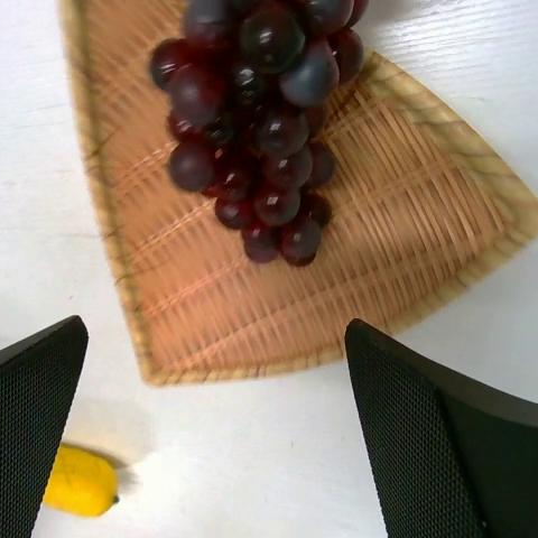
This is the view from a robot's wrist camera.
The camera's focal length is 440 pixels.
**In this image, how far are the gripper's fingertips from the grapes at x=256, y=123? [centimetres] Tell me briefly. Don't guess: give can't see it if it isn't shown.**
Close to 7.3 centimeters.

